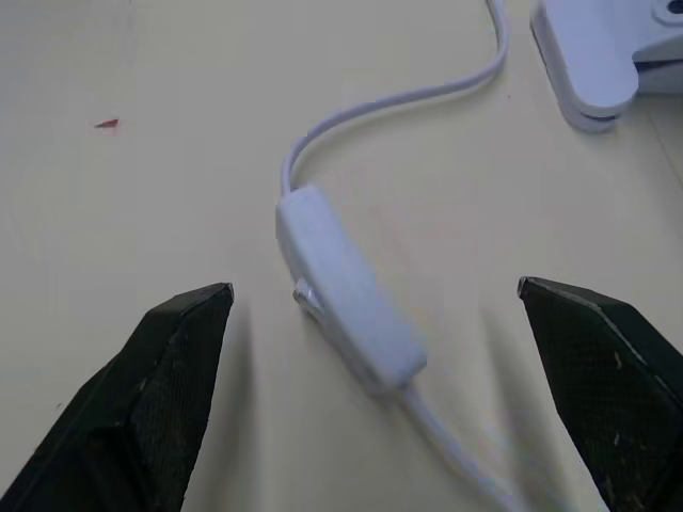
**Question:** distance from camera to pixel x=314, y=252? (in metres) No need to be exact.
**Answer:** 0.10

**Question:** distance from camera to pixel x=177, y=368? (in metres) No need to be exact.
**Answer:** 0.07

**Question:** distance from camera to pixel x=179, y=370? (in metres) No need to be exact.
**Answer:** 0.07

**Question:** distance from camera to pixel x=458, y=123? (in metres) No need to be exact.
**Answer:** 0.16

**Question:** distance from camera to pixel x=256, y=451? (in metres) No need to be exact.
**Answer:** 0.11

**Question:** distance from camera to pixel x=294, y=417? (in metres) No need to be exact.
**Answer:** 0.11

**Question:** From where this photo was taken, how far away is pixel x=543, y=36? (in metres) No need to be exact.
**Answer:** 0.19

**Question:** Measure the straight-line distance from pixel x=177, y=368 to pixel x=314, y=252. (in metres) No need to be exact.
**Answer:** 0.04

